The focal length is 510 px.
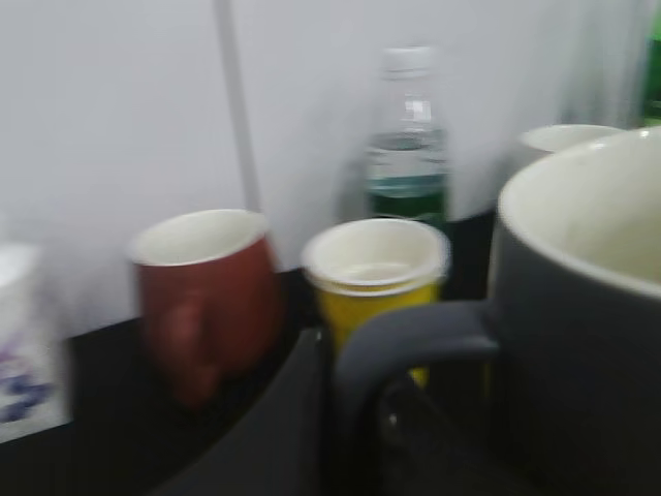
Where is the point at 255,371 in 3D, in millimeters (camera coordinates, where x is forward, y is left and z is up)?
(301, 44, -83)

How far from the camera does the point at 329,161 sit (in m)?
0.400

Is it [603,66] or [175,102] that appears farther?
[603,66]

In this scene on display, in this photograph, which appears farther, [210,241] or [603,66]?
[603,66]

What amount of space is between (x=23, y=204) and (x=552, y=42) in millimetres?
435

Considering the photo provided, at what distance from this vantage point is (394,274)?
27.7 cm

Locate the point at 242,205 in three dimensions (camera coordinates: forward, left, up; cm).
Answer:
(38.4, 6.7, 2.0)

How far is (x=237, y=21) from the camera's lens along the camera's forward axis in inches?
13.40

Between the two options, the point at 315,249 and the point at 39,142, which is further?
the point at 39,142

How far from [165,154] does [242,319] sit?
0.449 feet

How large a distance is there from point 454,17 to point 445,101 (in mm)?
64

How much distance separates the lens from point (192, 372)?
269 millimetres

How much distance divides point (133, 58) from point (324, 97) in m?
0.133

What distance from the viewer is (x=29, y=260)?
28.0cm

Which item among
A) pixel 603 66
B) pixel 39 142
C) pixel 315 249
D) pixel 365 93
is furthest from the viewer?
pixel 603 66

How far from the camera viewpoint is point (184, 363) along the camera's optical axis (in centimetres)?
26.6

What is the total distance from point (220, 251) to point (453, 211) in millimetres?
231

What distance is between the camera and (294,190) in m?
0.397

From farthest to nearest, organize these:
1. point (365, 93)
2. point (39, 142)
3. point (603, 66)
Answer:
point (603, 66), point (365, 93), point (39, 142)

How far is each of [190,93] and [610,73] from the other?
0.396 meters

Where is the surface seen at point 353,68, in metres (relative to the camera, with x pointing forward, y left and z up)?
(0.383, -0.017, 0.122)

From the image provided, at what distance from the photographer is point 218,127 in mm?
359

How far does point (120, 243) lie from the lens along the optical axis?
0.359m
